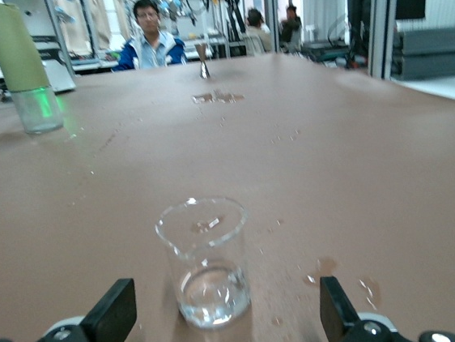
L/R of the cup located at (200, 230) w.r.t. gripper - left
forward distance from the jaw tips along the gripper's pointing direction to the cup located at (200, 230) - 10.5 cm
